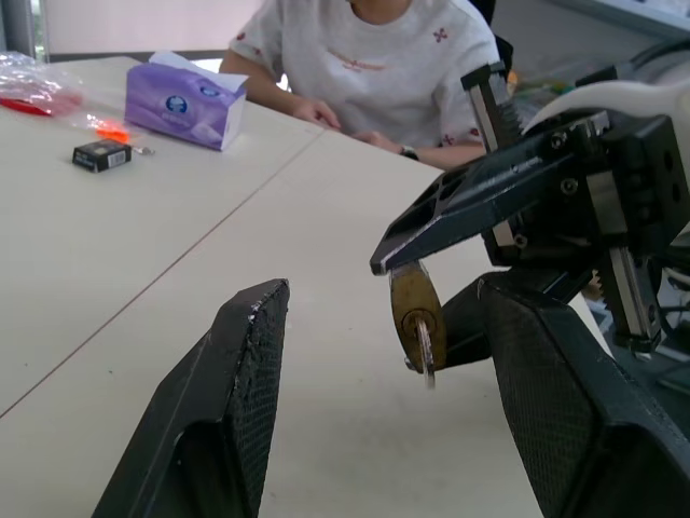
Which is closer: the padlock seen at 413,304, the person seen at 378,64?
the padlock
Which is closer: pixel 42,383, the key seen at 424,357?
the key seen at 424,357
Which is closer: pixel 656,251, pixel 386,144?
pixel 656,251
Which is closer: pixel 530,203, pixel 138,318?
pixel 530,203
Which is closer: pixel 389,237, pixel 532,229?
pixel 389,237
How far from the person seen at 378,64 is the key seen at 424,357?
858 mm
